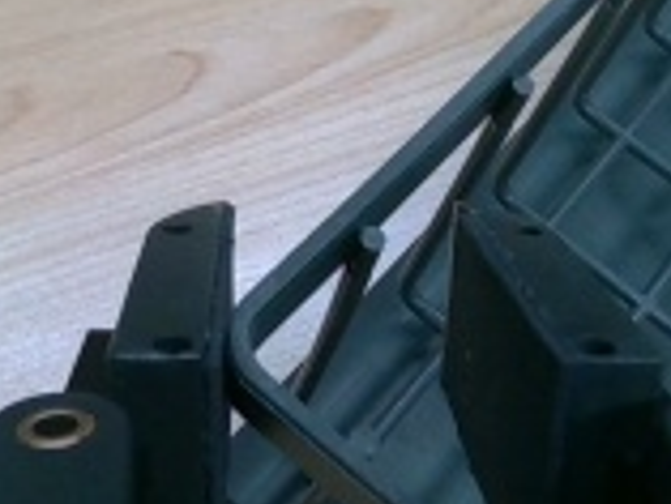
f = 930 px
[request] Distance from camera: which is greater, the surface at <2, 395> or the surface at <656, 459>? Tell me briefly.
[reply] That would be the surface at <2, 395>.
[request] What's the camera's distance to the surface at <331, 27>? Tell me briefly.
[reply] I'd say 23.6 centimeters.
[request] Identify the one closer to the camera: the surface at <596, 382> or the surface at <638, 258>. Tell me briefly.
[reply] The surface at <596, 382> is in front.
